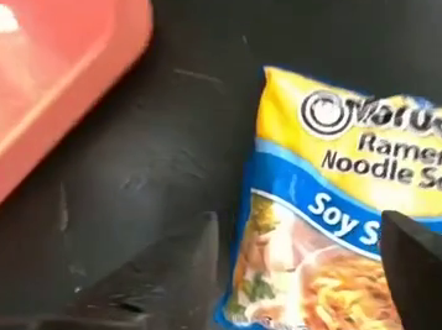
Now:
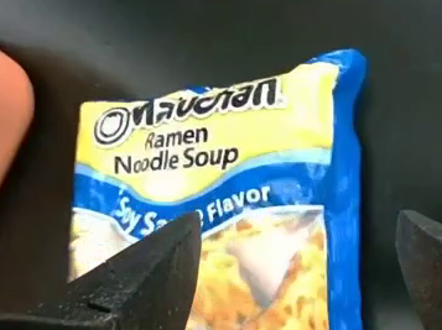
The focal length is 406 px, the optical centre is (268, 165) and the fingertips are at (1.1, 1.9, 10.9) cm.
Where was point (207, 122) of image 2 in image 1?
out of view
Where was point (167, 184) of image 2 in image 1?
[393, 196]
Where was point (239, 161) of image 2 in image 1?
out of view
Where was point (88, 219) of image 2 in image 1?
[278, 208]
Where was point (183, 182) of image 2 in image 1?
[416, 199]
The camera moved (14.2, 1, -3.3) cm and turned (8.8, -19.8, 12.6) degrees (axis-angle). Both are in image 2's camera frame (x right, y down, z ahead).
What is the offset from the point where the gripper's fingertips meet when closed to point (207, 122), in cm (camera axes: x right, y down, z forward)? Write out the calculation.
In image 1: out of view, so can't triangulate
Depth ≈ 15.5 cm
Right of the camera = (x − centre x) × depth ÷ focal length = (207 − 268) × 15.5 ÷ 406 = -2.3 cm
Down from the camera = (y − centre y) × depth ÷ focal length = (122 − 165) × 15.5 ÷ 406 = -1.6 cm
Offset = (right, down, depth) − fingertips = (-2.3, -1.6, 15.5) − (1.1, 1.9, 10.9) = (-3.4, -3.5, 4.6) cm
Between the fingers? no
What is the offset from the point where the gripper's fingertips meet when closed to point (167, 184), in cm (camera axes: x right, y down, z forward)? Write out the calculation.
In image 1: (393, 196)
Lens distortion: small
Without the rotation = (393, 196) rotated by (-8.8, 19.8, -12.6) degrees = (590, 220)
Disparity in x = 590 − 167 = 423 px
Pixels from centre = 590 − 268 = 322 px
Depth = (focal length × move right − pixels from centre × move ahead) ÷ disparity = (406 × 14.2 − 322 × (-3.3)) ÷ 423 = (5765.2 − (-1062.6)) ÷ 423 = 6827.8 ÷ 423 = 16.1 cm
Right of the camera = (x − centre x) × depth ÷ focal length = (167 − 268) × 16.1 ÷ 406 = -4.0 cm
Down from the camera = (y − centre y) × depth ÷ focal length = (184 − 165) × 16.1 ÷ 406 = 0.8 cm
Offset = (right, down, depth) − fingertips = (-4.0, 0.8, 16.1) − (1.1, 1.9, 10.9) = (-5.1, -1.1, 5.2) cm
Between the fingers? no
